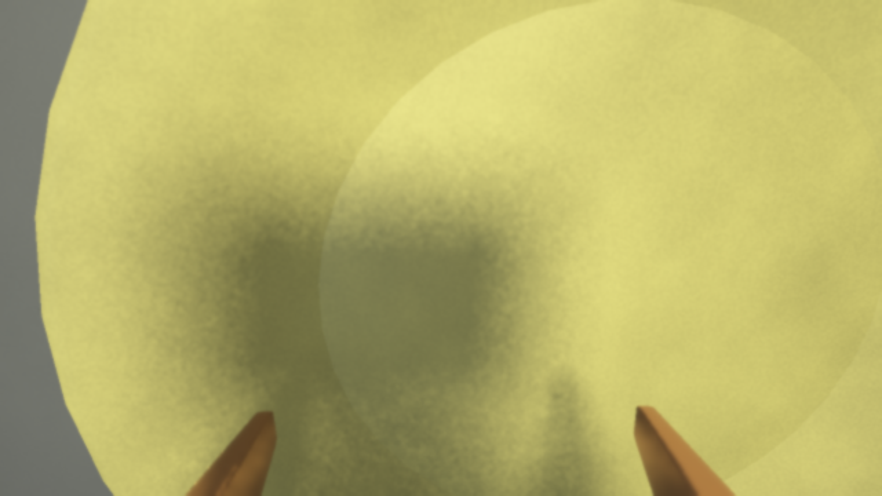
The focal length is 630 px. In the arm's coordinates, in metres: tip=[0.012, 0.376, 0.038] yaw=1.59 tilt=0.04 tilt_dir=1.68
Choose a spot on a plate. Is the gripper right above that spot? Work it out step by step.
Plate: at (469, 241)
Where the gripper would land: (442, 281)
Offset right in the image ≈ 0.006 m
Offset up in the image ≈ 0.010 m
Image right, in the arm's axes = (cos(yaw), sin(yaw)) = (cos(1.59), sin(1.59)) = (-0.019, 1.000)
Image up, in the arm's axes = (-sin(yaw), cos(yaw)) = (-1.000, -0.019)
Move = offset right · image right + offset up · image up = 0.006 · (-0.019, 1.000) + 0.010 · (-1.000, -0.019) = (-0.010, 0.006) m
Target = tip + move = (0.012, 0.376) + (-0.010, 0.006) = (0.002, 0.382) m
Length of the move = √((-0.010)² + 0.006²) = 0.012 m
Lined up (within 0.02 m)? 0.012 < 0.02, so yes
